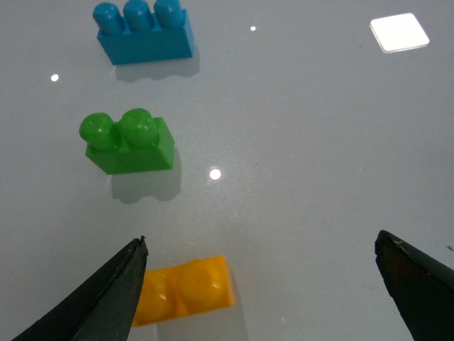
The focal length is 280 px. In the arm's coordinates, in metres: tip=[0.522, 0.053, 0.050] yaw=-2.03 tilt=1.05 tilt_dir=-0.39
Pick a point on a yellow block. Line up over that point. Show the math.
Yellow block: at (186, 290)
Where the gripper would land: (252, 288)
Error right in the image ≈ -0.038 m
Error up in the image ≈ -0.010 m
Image right, in the arm's axes = (cos(yaw), sin(yaw)) = (cos(-2.03), sin(-2.03)) = (-0.443, -0.896)
Image up, in the arm's axes = (-sin(yaw), cos(yaw)) = (0.896, -0.443)
Move = error right × image right + error up × image up = -0.038 × (-0.443, -0.896) + (-0.010) × (0.896, -0.443) = (0.008, 0.038) m
Goal = tip + move = (0.522, 0.053) + (0.008, 0.038) = (0.530, 0.091) m
Distance to move = √(0.008² + 0.038²) = 0.039 m
Lined up before moving (within 0.02 m)? 0.039 ≥ 0.02, so no
